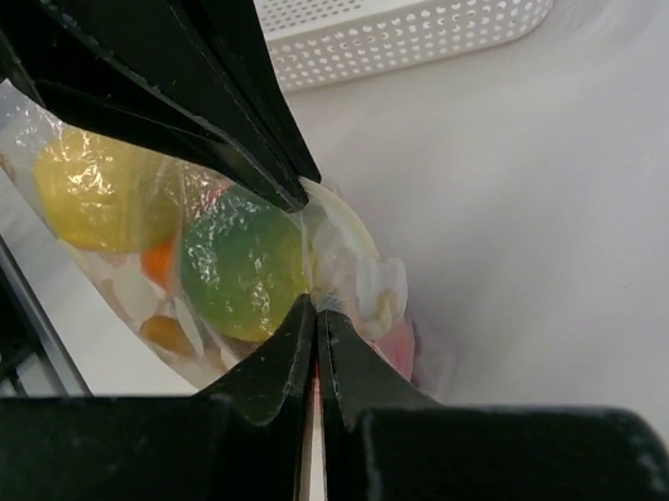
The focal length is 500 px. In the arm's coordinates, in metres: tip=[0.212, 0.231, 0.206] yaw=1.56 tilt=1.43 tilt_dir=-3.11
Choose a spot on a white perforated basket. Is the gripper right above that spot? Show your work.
White perforated basket: at (457, 4)
Going straight down, the gripper lands at: (412, 425)
Gap right in the picture ≈ 0.072 m
Gap up in the picture ≈ 0.286 m
Picture right, in the arm's axes = (cos(yaw), sin(yaw)) = (cos(1.56), sin(1.56)) = (0.011, 1.000)
Picture up, in the arm's axes = (-sin(yaw), cos(yaw)) = (-1.000, 0.011)
Move = gap right · picture right + gap up · picture up = 0.072 · (0.011, 1.000) + 0.286 · (-1.000, 0.011) = (-0.285, 0.075) m
Goal = tip + move = (0.212, 0.231) + (-0.285, 0.075) = (-0.073, 0.306) m
Length of the move = √((-0.285)² + 0.075²) = 0.295 m
Lined up (within 0.02 m)? 0.295 ≥ 0.02, so no
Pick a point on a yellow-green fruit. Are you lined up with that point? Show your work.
Yellow-green fruit: at (106, 191)
Going straight down, the gripper lands at: (412, 425)
Gap right in the picture ≈ -0.100 m
Gap up in the picture ≈ 0.069 m
Picture right, in the arm's axes = (cos(yaw), sin(yaw)) = (cos(1.56), sin(1.56)) = (0.011, 1.000)
Picture up, in the arm's axes = (-sin(yaw), cos(yaw)) = (-1.000, 0.011)
Move = gap right · picture right + gap up · picture up = -0.100 · (0.011, 1.000) + 0.069 · (-1.000, 0.011) = (-0.070, -0.099) m
Goal = tip + move = (0.212, 0.231) + (-0.070, -0.099) = (0.142, 0.132) m
Length of the move = √((-0.070)² + (-0.099)²) = 0.121 m
Lined up (within 0.02 m)? 0.121 ≥ 0.02, so no
